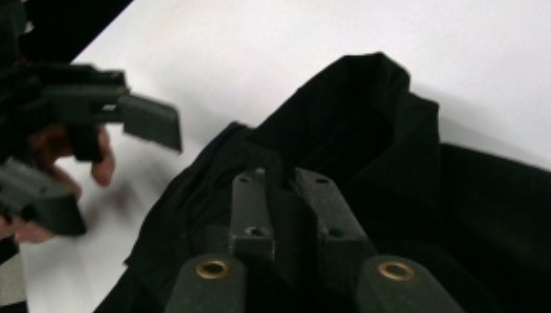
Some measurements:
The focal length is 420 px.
Which is the far one, pixel (35, 310) or pixel (378, 292)?
a: pixel (35, 310)
b: pixel (378, 292)
a
Measured from the camera, is pixel (334, 197) farther than pixel (546, 126)?
a: Yes
b: No
b
hey which is further back, pixel (420, 42) or pixel (75, 256)
a: pixel (420, 42)
b: pixel (75, 256)
b
